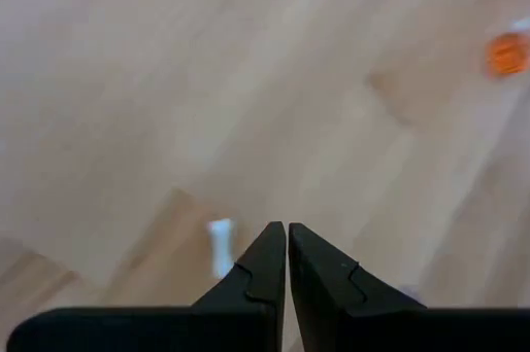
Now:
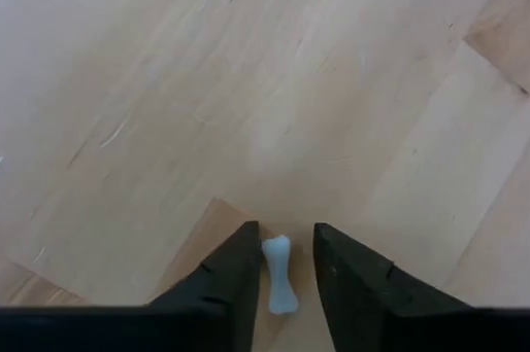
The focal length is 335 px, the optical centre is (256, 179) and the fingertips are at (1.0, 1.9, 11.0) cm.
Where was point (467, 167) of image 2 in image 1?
[361, 173]
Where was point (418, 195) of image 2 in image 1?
[324, 191]
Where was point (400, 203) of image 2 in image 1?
[311, 196]
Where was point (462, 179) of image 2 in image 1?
[357, 181]
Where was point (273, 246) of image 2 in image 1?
[217, 227]
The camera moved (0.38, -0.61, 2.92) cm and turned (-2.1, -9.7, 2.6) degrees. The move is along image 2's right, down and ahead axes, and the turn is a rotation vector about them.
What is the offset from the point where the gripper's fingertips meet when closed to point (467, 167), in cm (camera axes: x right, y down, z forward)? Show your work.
Same point in image 1: (361, 173)
Lens distortion: too large to triangulate
Estimated depth ≈ 10.6 cm
Right of the camera = (x − centre x) × depth ÷ focal length = (467 − 256) × 10.6 ÷ 335 = 6.7 cm
Down from the camera = (y − centre y) × depth ÷ focal length = (167 − 179) × 10.6 ÷ 335 = -0.4 cm
From the fingertips = (right, down, depth) − fingertips = (6.7, -0.4, 10.6) − (1.0, 1.9, 11.0) = (5.7, -2.3, -0.4) cm
Between the fingers? no
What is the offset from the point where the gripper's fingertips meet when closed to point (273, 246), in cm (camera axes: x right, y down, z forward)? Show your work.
Same point in image 1: (217, 227)
Lens distortion: small
Corrected for the turn = (217, 227) rotated by (2.1, 9.7, -2.6) degrees = (276, 215)
Disparity in y = 215 − 246 = -31 px
Pixels from centre = 215 − 179 = 36 px
Depth = (focal length × move down − pixels from centre × move ahead) ÷ disparity = (335 × (-0.61) − 36 × 2.92) ÷ (-31) = (-204.35 − 105.12) ÷ (-31) = -309.47 ÷ (-31) = 10.0 cm
Right of the camera = (x − centre x) × depth ÷ focal length = (273 − 256) × 10.0 ÷ 335 = 0.5 cm
Down from the camera = (y − centre y) × depth ÷ focal length = (246 − 179) × 10.0 ÷ 335 = 2.0 cm
From the fingertips = (right, down, depth) − fingertips = (0.5, 2.0, 10.0) − (1.0, 1.9, 11.0) = (-0.5, 0.1, -1.0) cm
Between the fingers? yes
